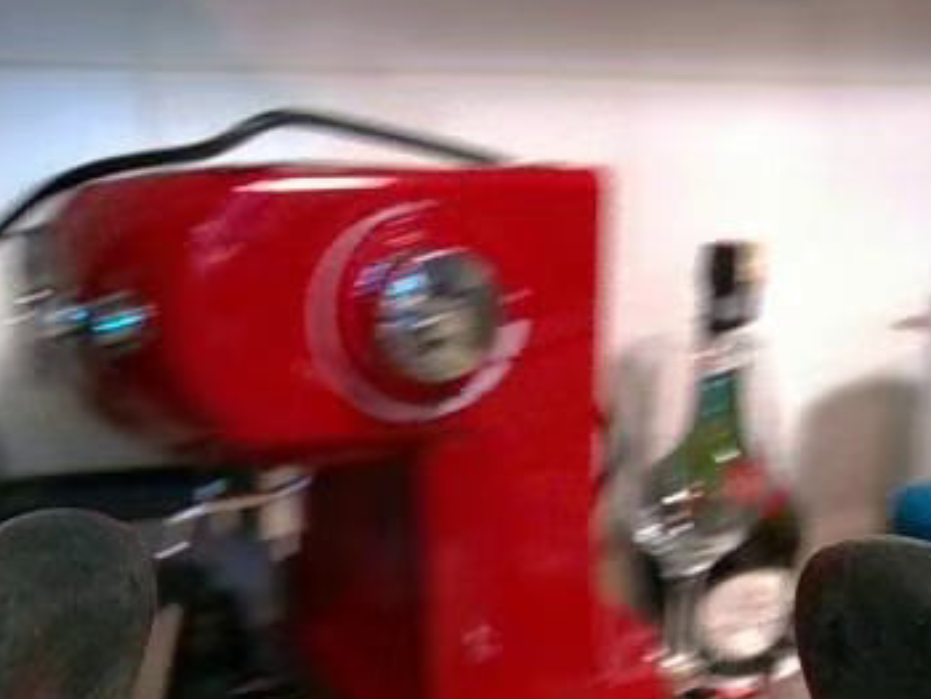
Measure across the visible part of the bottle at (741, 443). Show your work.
True size ≈ 23.7 cm
Edges: (736, 242), (748, 680)
Size in pixels = √((748 - 736)² + (680 - 242)²) = 438 px
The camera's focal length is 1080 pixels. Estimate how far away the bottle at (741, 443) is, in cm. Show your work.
Distance = focal length · true size / size in pixels = 1080 · 23.7 / 438 = 58.4 cm
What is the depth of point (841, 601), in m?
0.092
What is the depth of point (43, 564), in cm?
8.1
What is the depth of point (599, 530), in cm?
42.7
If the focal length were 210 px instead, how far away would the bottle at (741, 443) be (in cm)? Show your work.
Distance = focal length · true size / size in pixels = 210 · 23.7 / 438 = 11.4 cm
